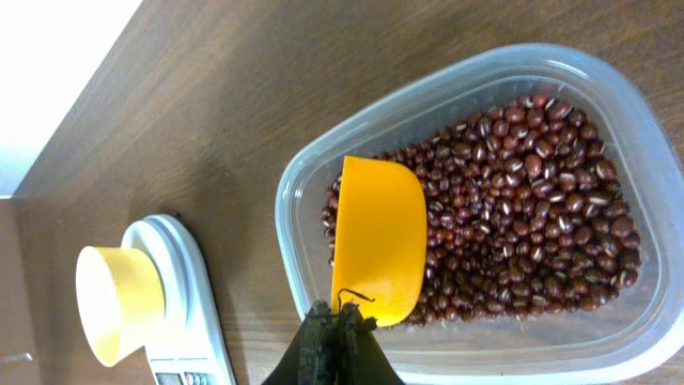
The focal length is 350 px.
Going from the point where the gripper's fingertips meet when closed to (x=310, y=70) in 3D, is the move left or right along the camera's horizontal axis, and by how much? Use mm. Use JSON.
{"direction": "left", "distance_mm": 22}

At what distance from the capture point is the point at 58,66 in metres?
0.495

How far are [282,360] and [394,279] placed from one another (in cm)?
5.2

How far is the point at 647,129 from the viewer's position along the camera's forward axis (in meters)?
0.096

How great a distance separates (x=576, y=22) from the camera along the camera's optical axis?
16.3 cm

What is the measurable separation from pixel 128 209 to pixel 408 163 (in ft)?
1.479

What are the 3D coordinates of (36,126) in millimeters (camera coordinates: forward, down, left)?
(628, -119, 552)

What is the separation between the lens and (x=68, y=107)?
0.598m

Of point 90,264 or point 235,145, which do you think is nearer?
point 235,145

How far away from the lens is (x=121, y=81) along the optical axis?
0.468 meters

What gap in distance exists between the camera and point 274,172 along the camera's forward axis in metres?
0.296

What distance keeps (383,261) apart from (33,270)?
107.0 centimetres

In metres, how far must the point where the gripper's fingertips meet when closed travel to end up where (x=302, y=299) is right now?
0.093

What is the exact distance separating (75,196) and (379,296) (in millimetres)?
706

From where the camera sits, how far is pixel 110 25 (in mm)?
445

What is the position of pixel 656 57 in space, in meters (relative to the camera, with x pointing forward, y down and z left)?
(0.147, -0.058, -0.136)

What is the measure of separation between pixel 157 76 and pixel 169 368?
34.0 centimetres

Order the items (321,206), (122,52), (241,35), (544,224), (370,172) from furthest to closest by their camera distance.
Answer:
1. (122,52)
2. (241,35)
3. (321,206)
4. (544,224)
5. (370,172)

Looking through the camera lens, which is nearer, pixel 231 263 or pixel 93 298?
pixel 231 263

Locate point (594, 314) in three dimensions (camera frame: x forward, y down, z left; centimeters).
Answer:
(12.8, 4.6, -9.5)

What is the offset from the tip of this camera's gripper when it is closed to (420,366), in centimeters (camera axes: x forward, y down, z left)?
(5.5, 4.1, -3.6)

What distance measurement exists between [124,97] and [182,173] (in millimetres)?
177

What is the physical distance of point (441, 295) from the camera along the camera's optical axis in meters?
0.174

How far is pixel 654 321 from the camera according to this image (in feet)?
0.331

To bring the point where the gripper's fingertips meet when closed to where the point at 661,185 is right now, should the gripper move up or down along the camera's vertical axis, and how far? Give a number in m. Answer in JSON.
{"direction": "up", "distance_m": 0.037}

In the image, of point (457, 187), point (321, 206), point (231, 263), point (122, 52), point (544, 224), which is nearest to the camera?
point (544, 224)
